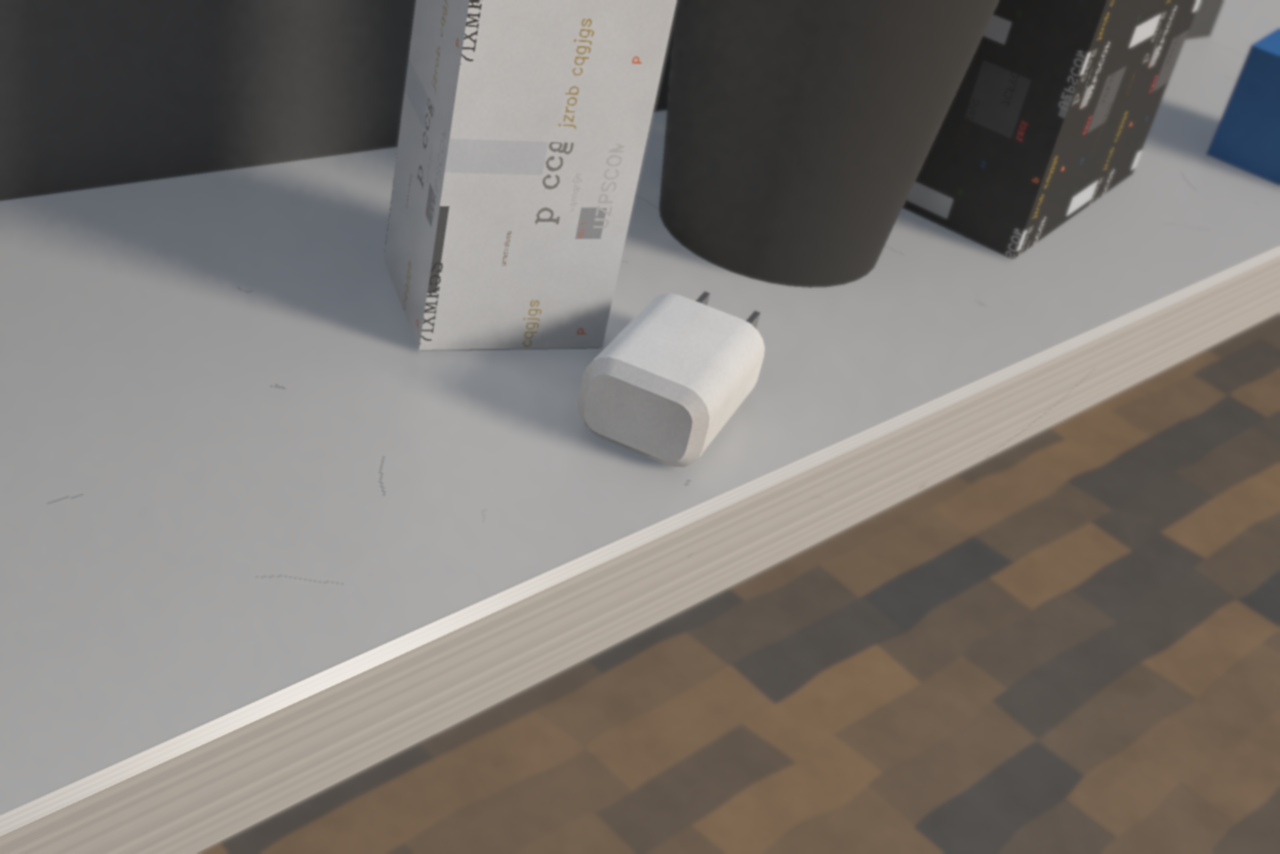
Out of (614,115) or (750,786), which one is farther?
(750,786)

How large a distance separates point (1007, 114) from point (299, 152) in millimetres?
187

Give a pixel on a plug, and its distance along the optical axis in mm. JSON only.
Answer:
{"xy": [672, 378], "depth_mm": 351}

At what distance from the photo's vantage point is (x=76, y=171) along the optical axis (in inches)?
15.90

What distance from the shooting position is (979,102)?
46.2cm

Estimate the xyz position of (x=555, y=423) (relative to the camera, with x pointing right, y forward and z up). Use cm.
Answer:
(-1.8, 36.5, 0.1)

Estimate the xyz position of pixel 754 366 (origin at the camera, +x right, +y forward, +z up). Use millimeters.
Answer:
(25, 374, 13)

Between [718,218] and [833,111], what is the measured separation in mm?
43

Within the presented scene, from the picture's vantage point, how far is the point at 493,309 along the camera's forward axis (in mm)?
377

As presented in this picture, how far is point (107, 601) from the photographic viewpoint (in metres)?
0.294

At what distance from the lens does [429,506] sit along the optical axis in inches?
13.13

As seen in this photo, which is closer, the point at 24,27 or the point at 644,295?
the point at 24,27

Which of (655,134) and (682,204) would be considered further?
(655,134)

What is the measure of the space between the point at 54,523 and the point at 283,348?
7.5 cm

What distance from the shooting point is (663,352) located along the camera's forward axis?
1.178ft

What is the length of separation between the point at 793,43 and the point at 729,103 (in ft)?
0.080

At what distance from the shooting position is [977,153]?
468mm

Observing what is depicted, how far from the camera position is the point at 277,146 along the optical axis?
0.435 m
